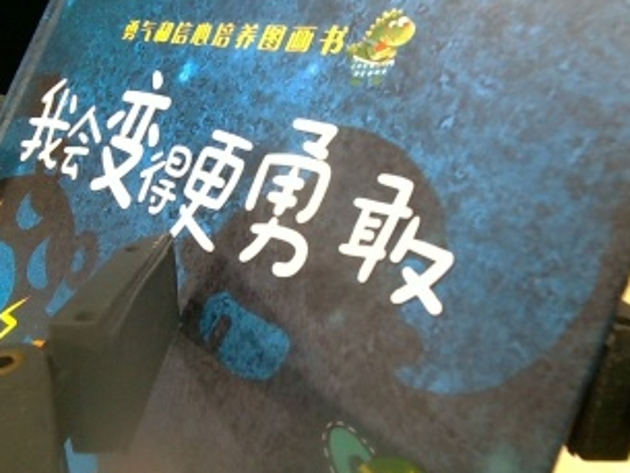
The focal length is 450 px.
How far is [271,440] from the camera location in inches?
3.00

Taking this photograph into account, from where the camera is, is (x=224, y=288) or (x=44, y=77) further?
(x=44, y=77)

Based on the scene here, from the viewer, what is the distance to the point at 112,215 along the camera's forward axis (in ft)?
0.407

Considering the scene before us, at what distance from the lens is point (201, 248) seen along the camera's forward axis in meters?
0.095

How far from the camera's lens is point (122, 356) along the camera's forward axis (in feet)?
0.223

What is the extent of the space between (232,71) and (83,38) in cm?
8.1

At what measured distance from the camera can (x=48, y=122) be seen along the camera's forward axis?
159 mm

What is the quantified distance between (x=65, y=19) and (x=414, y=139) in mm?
167

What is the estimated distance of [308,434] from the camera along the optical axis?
7.4cm

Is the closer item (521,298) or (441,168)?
(521,298)

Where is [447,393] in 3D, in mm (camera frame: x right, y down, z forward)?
(19, 23, 67)

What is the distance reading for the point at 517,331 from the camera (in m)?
0.065

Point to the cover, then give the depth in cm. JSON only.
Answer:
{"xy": [474, 145], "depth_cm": 8.4}

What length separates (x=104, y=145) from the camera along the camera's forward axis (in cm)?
14.2

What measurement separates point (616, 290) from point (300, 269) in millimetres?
48

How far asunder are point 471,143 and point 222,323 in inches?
2.28

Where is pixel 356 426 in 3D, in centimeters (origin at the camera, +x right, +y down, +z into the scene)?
(0.6, 3.0, 7.1)
